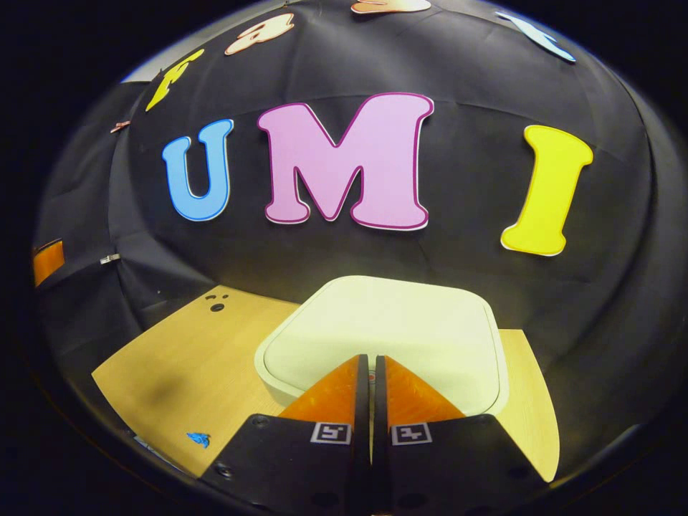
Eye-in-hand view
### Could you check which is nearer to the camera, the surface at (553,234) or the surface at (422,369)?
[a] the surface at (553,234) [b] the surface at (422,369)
[b] the surface at (422,369)

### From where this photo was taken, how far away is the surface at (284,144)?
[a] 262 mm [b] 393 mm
[b] 393 mm

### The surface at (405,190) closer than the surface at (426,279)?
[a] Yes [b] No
[a] Yes

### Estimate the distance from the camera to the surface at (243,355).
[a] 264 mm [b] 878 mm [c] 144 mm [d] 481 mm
[d] 481 mm

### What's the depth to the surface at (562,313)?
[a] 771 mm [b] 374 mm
[b] 374 mm

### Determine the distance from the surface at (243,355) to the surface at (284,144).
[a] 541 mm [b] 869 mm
[a] 541 mm

